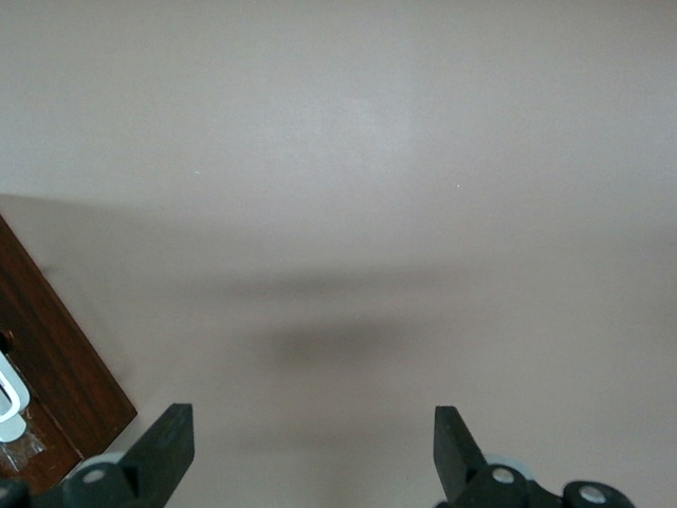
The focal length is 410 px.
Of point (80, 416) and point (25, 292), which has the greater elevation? point (80, 416)
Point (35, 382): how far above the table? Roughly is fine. approximately 0.12 m
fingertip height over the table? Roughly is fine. approximately 0.39 m
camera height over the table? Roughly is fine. approximately 0.54 m
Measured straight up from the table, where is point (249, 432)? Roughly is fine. approximately 0.00 m
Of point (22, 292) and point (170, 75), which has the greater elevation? point (22, 292)
